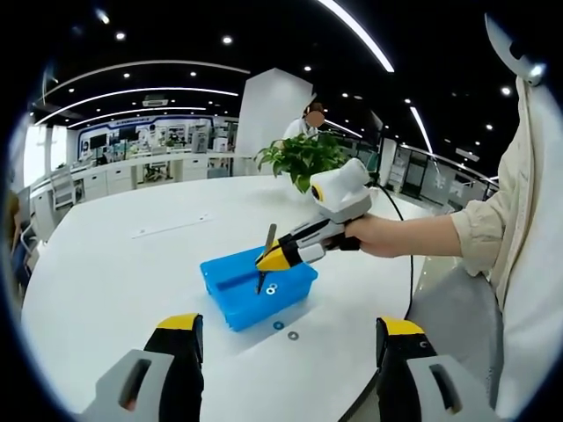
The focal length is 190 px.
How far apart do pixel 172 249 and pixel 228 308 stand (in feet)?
0.867

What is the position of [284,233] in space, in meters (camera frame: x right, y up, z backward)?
(-0.021, -0.019, -0.539)

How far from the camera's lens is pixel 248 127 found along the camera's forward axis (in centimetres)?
283.1

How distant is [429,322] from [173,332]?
408mm

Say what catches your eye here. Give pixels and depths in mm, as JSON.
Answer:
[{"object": "loose washers", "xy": [292, 334], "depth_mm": 244}]

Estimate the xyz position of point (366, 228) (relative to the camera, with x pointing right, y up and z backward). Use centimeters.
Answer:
(9.9, -0.2, -23.2)

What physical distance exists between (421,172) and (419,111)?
207.4cm

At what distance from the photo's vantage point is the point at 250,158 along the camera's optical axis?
2750mm

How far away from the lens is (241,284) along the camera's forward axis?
1.054 feet

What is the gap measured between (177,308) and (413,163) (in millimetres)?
5818

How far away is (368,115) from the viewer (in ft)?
5.726

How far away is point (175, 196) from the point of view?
0.696 metres

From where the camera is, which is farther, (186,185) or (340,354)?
(186,185)

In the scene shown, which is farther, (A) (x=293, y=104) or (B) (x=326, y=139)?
(A) (x=293, y=104)

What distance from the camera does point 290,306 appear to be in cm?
29.7

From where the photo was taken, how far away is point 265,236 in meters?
0.510

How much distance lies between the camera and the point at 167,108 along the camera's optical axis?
11.990 ft

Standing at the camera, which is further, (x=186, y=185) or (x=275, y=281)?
(x=186, y=185)
